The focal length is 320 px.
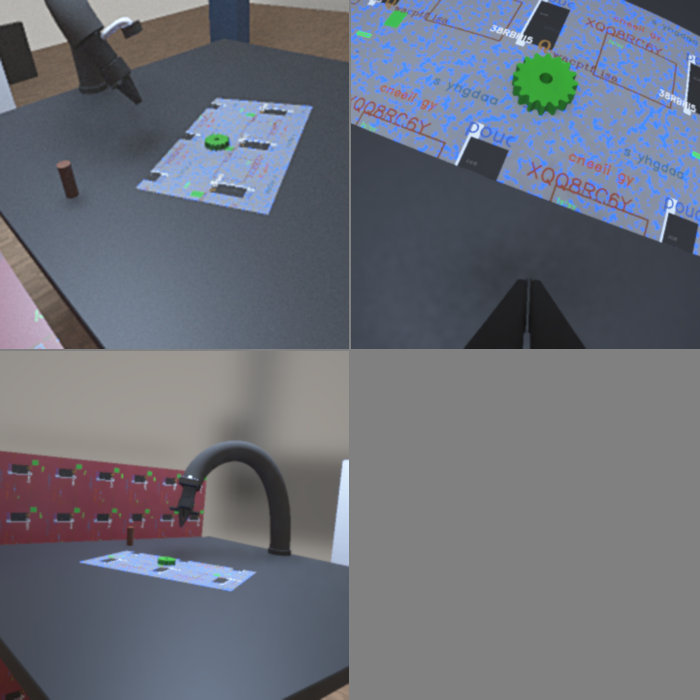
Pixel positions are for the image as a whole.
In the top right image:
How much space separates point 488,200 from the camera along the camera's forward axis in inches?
9.45

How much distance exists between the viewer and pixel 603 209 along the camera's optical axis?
9.68 inches

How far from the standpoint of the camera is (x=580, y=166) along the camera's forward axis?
255 mm

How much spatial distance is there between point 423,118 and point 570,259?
16.2cm

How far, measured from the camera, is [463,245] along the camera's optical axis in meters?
0.23

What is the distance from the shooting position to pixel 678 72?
29.8 cm

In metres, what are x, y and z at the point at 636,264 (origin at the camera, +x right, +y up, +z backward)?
(0.087, -0.070, -0.236)

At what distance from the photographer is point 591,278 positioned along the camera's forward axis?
230mm

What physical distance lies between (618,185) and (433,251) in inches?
5.99

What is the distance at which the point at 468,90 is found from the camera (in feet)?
0.87

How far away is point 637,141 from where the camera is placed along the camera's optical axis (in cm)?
26.7

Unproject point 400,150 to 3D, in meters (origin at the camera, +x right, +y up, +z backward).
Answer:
(-0.100, 0.020, -0.245)

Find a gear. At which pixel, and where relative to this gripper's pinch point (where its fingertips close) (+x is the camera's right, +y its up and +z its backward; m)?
[539,91], offset (0.010, 0.116, -0.126)
